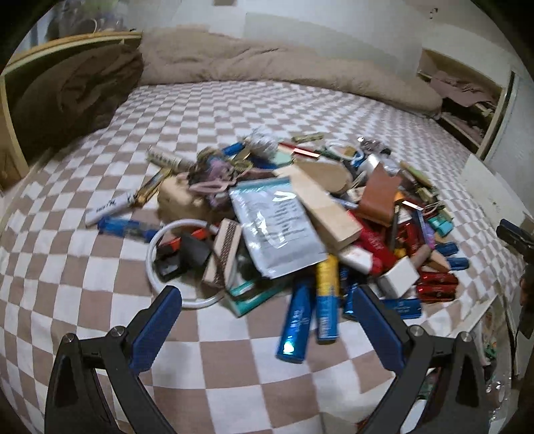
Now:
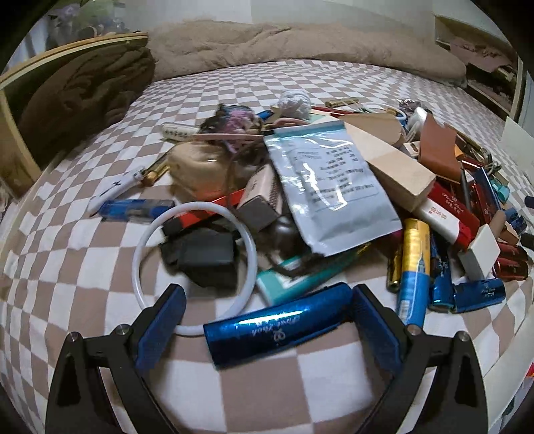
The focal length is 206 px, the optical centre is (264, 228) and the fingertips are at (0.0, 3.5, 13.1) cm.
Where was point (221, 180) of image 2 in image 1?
[199, 217]
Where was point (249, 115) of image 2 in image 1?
[226, 167]
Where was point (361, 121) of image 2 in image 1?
[313, 169]
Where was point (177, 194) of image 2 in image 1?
[163, 218]
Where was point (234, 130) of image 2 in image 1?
[213, 180]
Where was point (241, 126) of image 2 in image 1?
[219, 176]
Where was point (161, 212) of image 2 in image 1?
[153, 234]
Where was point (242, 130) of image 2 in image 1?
[218, 180]
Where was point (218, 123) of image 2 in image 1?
[203, 175]
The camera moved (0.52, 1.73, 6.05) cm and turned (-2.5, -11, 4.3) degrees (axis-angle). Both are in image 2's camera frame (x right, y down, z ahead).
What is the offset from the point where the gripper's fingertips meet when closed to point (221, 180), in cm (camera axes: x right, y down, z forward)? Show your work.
Match in image 1: (199, 217)
Lens distortion: small
Without the rotation = (199, 217) rotated by (2.5, 11, -4.3) degrees = (239, 212)
Parallax in y = 212 − 180 = 32 px
Pixels from centre = 212 − 228 = -16 px
Depth = (focal length × move down − pixels from centre × move ahead) / parallax = (206 × 1.73 − (-16) × 6.05) / 32 = (356.38 − (-96.8)) / 32 = 453.18 / 32 = 14.2 cm
Right of the camera ≈ -3.1 cm
Down from the camera ≈ -3.5 cm
From the fingertips = (right, down, depth) − fingertips = (-3.1, -3.5, 14.2) − (0.0, 3.5, 13.1) = (-3.1, -7.0, 1.1) cm
If I closed now, would that point be between the fingertips? no
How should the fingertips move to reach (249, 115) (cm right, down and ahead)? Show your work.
Match in image 1: (226, 167)
Lens distortion: too large to triangulate
Depth ≈ 15.9 cm
Right of the camera ≈ -1.3 cm
Down from the camera ≈ -9.9 cm
From the fingertips = (right, down, depth) − fingertips = (-1.3, -9.9, 15.9) − (0.0, 3.5, 13.1) = (-1.3, -13.4, 2.8) cm
If I closed now, would that point be between the fingertips? no
